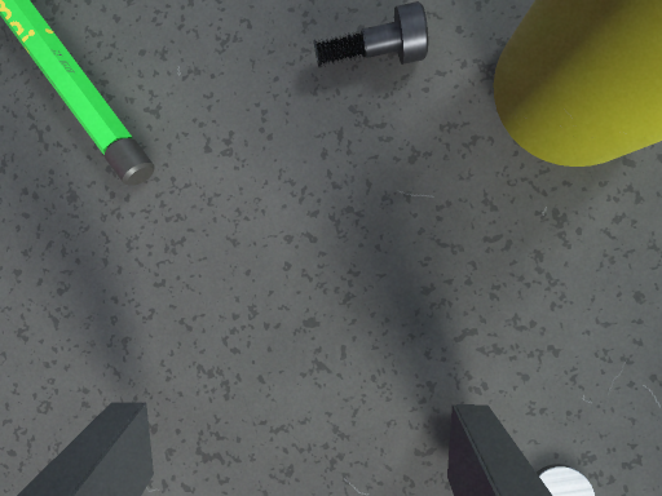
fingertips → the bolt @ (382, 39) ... 11.6 centimetres
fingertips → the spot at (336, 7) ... 13.1 centimetres
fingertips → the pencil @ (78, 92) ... 12.3 centimetres
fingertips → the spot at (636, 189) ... 12.1 centimetres
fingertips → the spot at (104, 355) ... 7.0 centimetres
